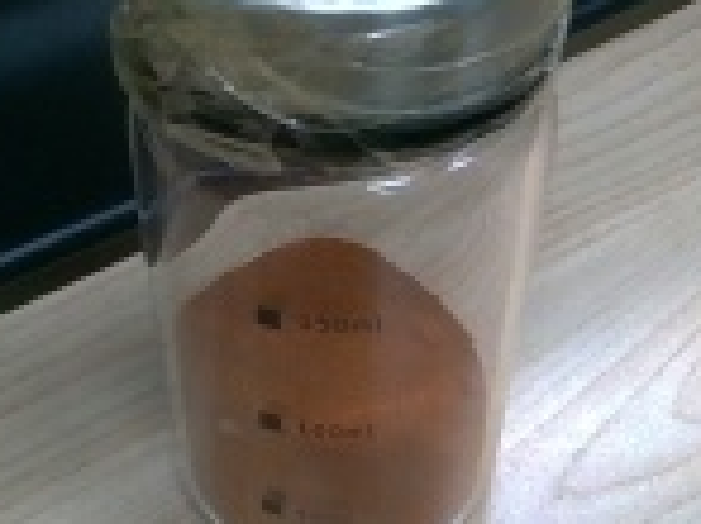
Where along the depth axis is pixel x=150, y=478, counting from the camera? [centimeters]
16.1 centimeters
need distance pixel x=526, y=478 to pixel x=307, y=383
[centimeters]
5.6 centimeters
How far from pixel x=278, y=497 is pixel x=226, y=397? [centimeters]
1.8 centimeters
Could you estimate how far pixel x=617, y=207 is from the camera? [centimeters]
21.5 centimeters
